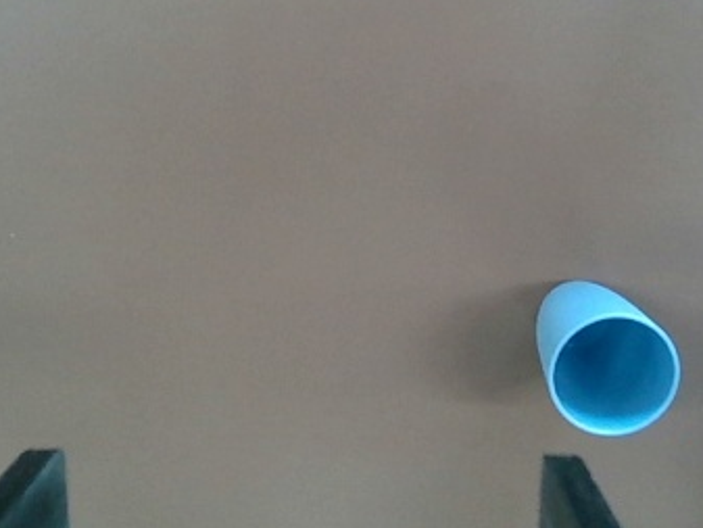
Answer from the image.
the cup at pixel x=605, y=355 lateral side relative to the gripper: right
the cup at pixel x=605, y=355 offset from the fingertips along pointing direction: 38.7 cm
